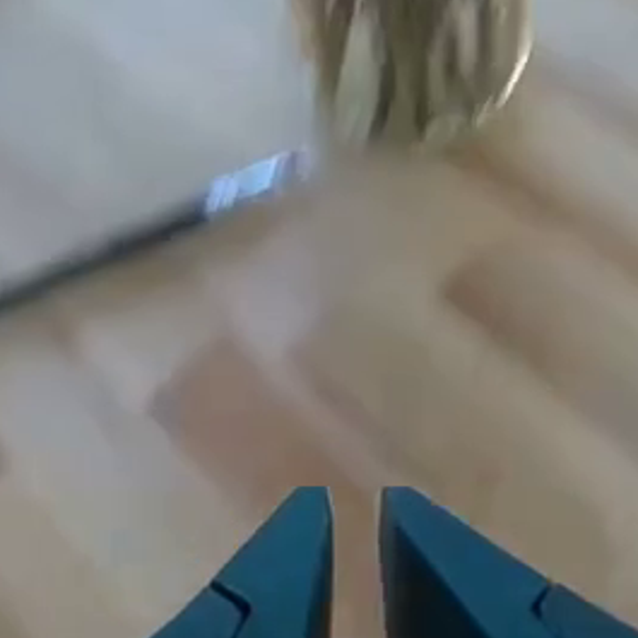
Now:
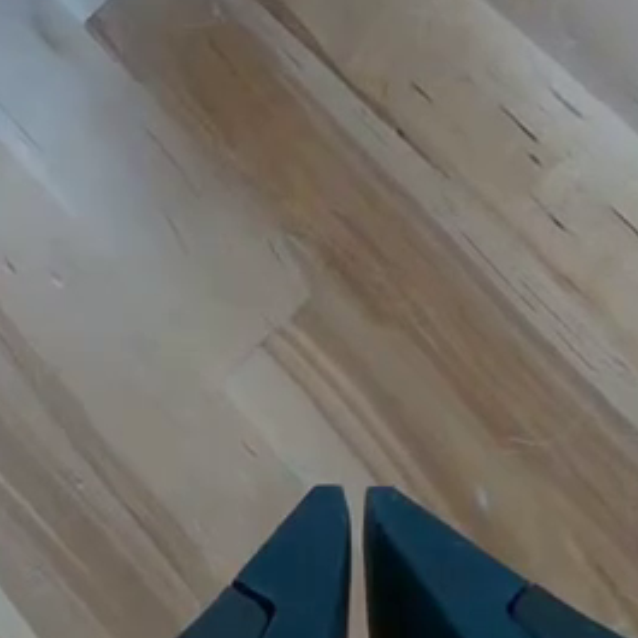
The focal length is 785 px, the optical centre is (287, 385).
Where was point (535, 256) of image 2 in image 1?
out of view
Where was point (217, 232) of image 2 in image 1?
hidden
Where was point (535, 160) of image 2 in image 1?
[599, 553]
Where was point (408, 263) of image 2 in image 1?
out of view
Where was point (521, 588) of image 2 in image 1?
on the gripper
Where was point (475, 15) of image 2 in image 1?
[523, 405]
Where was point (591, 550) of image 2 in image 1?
out of view
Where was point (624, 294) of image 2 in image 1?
out of view
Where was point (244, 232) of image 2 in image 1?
hidden
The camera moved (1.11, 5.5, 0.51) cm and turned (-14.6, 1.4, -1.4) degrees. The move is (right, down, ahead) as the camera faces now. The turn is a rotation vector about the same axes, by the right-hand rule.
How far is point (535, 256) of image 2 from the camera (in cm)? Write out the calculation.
Same point in image 1: out of view, so can't triangulate
Depth ≈ 21.3 cm
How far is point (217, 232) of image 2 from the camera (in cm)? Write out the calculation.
Same point in image 1: hidden, so can't triangulate
Depth ≈ 23.0 cm
